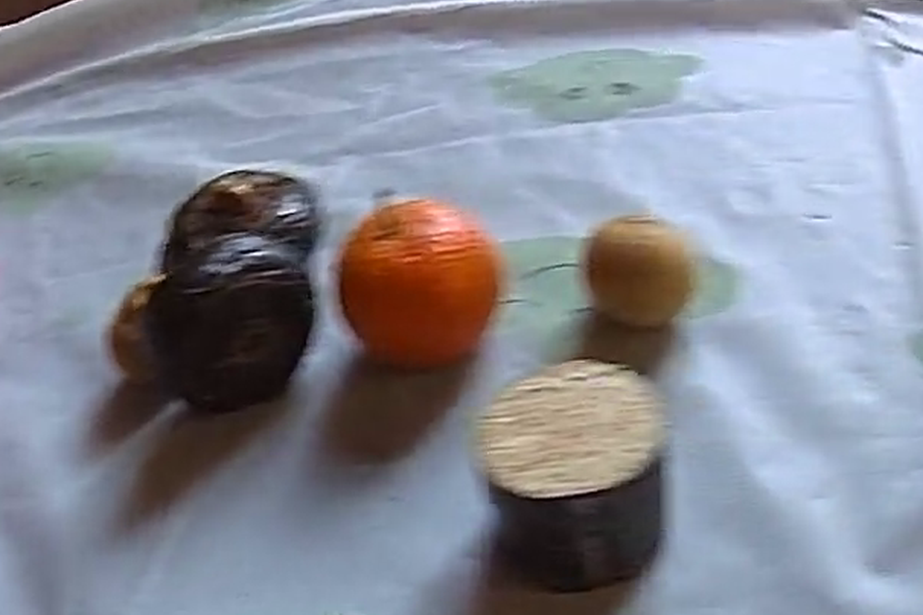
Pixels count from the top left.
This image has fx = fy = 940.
Hit the tan round fruit @ [641, 265] sideways toward the farthest side edge of the frame. Which way is that, right or left?
A) right
B) left
B) left
Imagine arms parked at each side of the frame. Which arm, left or right, would need to stretch more to reach the tan round fruit @ [641, 265]?
A) left
B) right
A) left
